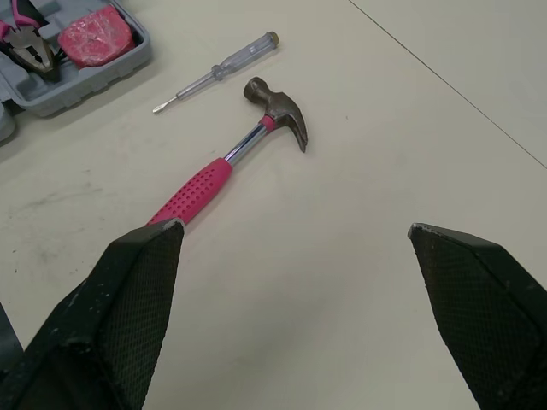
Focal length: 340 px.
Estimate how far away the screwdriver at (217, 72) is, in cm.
30.5
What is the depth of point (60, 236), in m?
0.240
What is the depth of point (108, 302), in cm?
5.8
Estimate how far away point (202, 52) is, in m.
0.304
